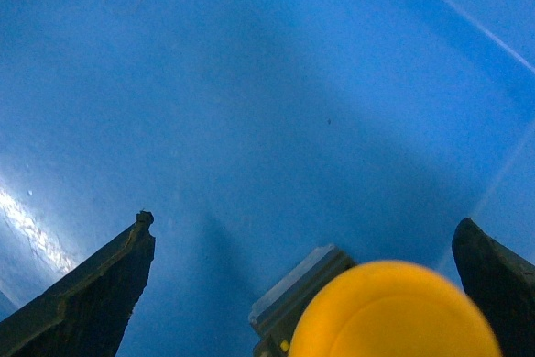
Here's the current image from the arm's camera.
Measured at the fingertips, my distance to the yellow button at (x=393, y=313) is 3.7 cm.
